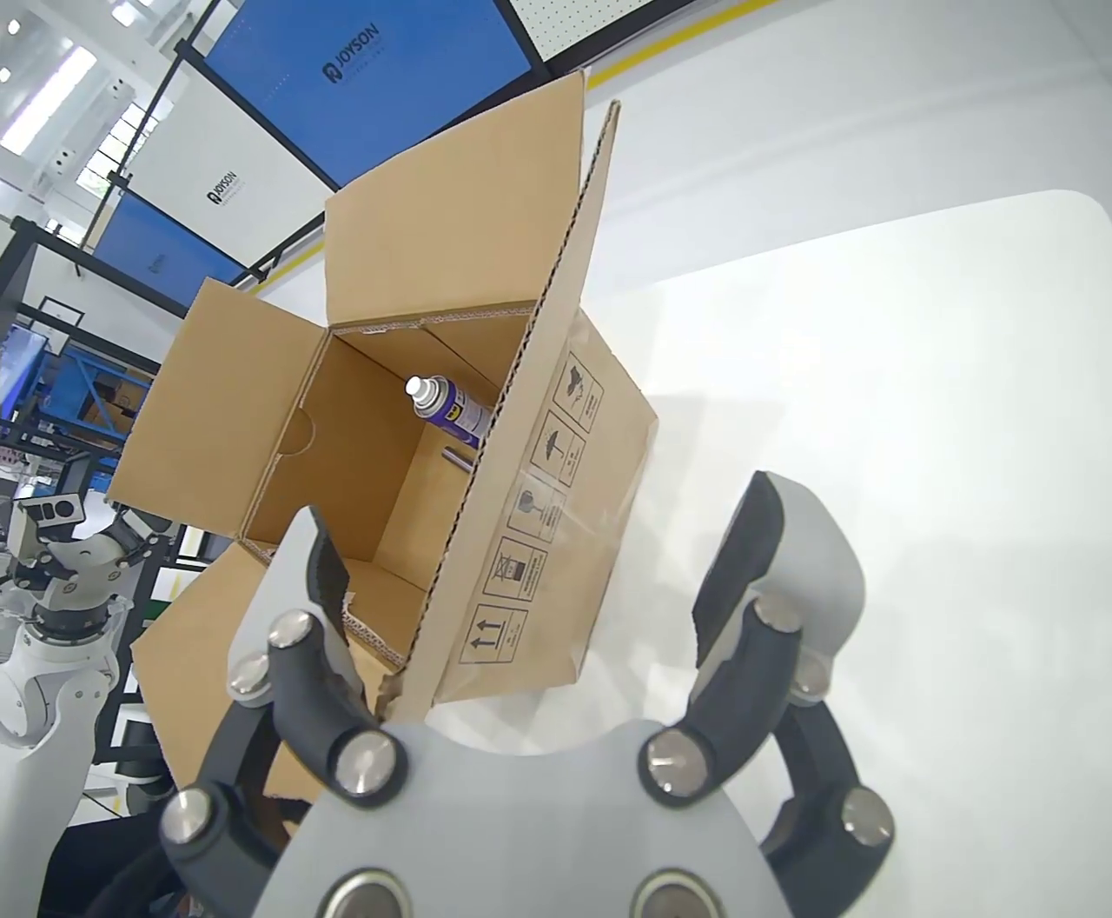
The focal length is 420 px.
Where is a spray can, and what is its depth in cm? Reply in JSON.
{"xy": [446, 405], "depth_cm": 38.8}
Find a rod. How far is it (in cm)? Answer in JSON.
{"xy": [457, 455], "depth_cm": 46.7}
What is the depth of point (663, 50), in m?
1.582
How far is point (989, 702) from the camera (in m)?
0.205
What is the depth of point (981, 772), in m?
0.197
